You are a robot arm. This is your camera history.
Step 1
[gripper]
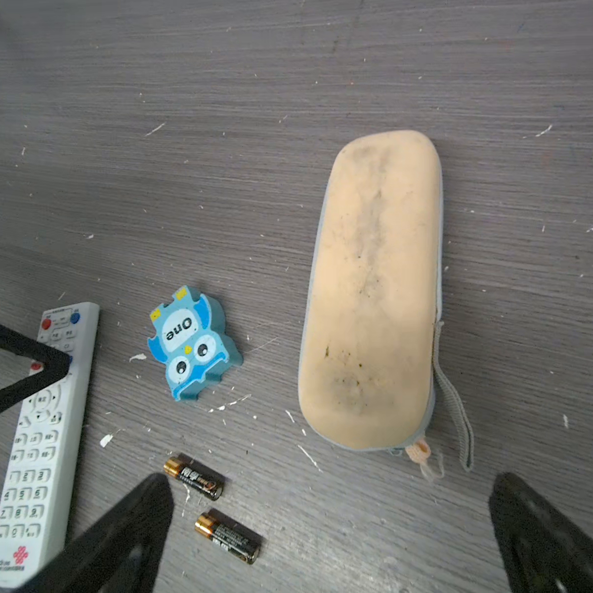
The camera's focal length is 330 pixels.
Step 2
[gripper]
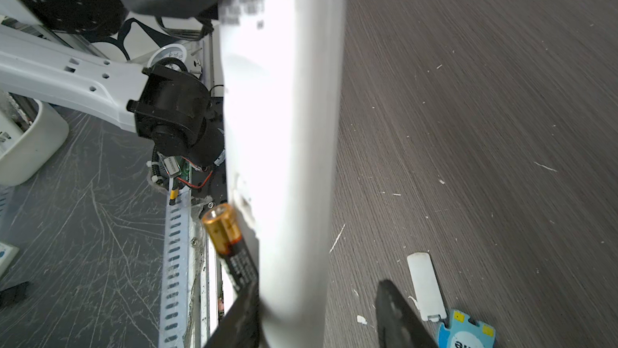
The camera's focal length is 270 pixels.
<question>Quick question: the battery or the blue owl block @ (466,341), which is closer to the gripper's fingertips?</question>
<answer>the battery</answer>
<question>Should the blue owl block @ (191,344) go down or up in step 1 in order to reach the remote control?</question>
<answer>down</answer>
